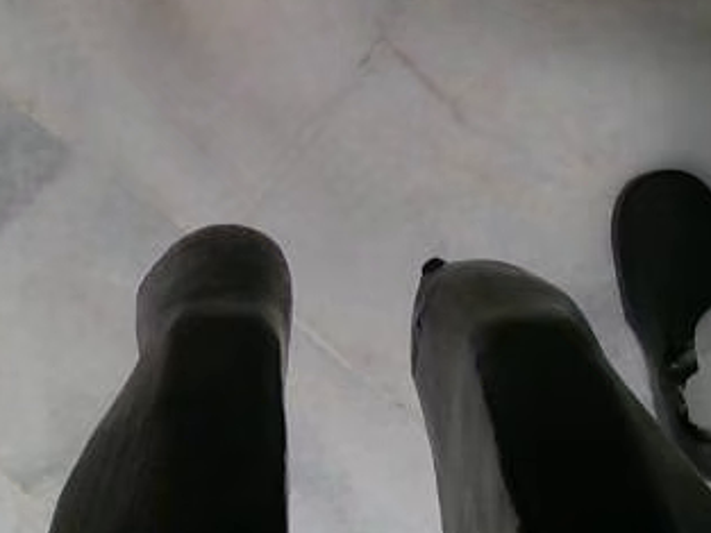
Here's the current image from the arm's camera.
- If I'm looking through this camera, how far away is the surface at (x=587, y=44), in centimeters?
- ~62.0 centimeters
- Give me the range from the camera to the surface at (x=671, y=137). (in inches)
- ~24.4 inches
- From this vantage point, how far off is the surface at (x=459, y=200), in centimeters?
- ~64.3 centimeters
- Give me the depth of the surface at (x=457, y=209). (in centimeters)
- ~64.4 centimeters
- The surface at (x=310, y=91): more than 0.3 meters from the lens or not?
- yes
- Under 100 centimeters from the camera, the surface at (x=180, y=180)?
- yes
